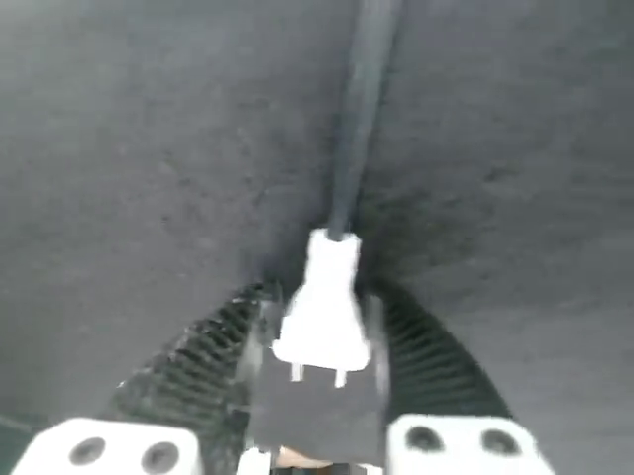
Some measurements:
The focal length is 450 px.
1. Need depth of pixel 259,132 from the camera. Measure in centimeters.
8.1 centimeters
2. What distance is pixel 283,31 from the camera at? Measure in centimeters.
6.9 centimeters
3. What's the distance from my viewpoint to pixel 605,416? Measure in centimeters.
15.5 centimeters
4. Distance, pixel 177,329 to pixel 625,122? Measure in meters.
0.116 meters
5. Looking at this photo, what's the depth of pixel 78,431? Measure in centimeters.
7.7 centimeters
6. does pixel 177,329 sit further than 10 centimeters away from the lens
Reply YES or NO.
YES
